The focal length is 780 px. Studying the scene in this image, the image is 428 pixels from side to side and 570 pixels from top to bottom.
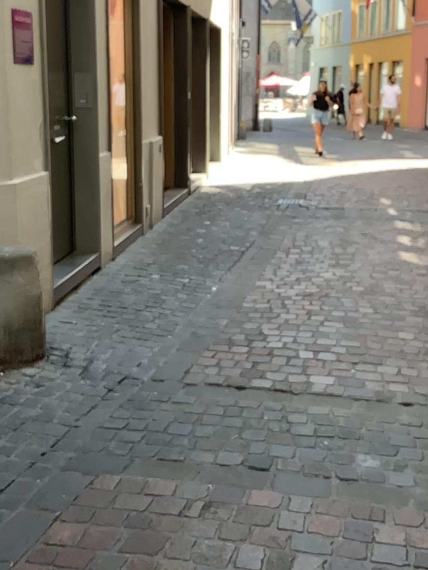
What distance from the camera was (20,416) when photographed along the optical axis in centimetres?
332

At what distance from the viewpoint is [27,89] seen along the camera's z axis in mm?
4374

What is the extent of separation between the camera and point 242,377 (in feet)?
12.4

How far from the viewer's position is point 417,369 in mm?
3872

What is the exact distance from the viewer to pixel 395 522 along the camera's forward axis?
8.30 ft

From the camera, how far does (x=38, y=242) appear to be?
178 inches

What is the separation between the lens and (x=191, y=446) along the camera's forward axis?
3.07 metres

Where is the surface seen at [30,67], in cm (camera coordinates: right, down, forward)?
(-103, -123, 437)

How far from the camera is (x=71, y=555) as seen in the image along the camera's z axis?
2.37 m

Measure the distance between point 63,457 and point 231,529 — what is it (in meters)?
0.79

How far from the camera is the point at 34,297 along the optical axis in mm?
3895

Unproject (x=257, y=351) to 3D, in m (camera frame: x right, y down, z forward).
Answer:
(0.23, 0.35, 4.13)

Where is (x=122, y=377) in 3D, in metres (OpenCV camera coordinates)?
(-0.43, 0.43, 3.78)
